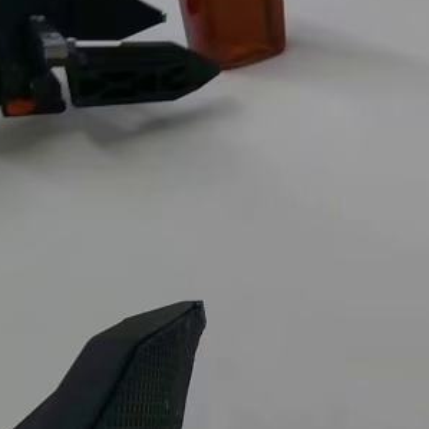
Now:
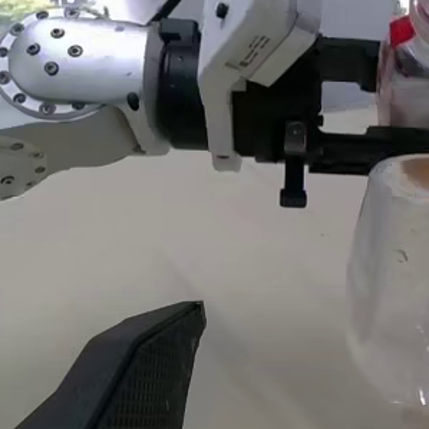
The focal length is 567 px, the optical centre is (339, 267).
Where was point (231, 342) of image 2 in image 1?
[198, 126]
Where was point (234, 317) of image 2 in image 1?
[196, 102]
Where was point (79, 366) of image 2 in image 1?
on the gripper
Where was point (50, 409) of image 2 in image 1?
on the gripper
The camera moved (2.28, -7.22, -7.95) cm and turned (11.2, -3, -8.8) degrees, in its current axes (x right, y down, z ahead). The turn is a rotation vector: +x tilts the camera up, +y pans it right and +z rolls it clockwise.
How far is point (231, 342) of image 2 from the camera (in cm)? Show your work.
In image 1: (198, 126)
Lens distortion: small
With the camera's turn undone = (198, 126) rotated by (-11.2, 3, 8.8) degrees = (247, 223)
Disparity in y = 223 − 342 = -119 px
Pixels from centre = 223 − 267 = -44 px
Depth = (focal length × move down − pixels from centre × move ahead) / disparity = (567 × (-7.22) − (-44) × (-7.95)) / (-119) = (-4093.74 − 349.8) / (-119) = -4443.54 / (-119) = 37.3 cm
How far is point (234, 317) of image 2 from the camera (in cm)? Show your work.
In image 1: (196, 102)
Lens distortion: small
With the camera's turn undone = (196, 102) rotated by (-11.2, 3, 8.8) degrees = (249, 201)
Disparity in y = 201 − 317 = -116 px
Pixels from centre = 201 − 267 = -66 px
Depth = (focal length × move down − pixels from centre × move ahead) / disparity = (567 × (-7.22) − (-66) × (-7.95)) / (-116) = (-4093.74 − 524.7) / (-116) = -4618.44 / (-116) = 39.8 cm
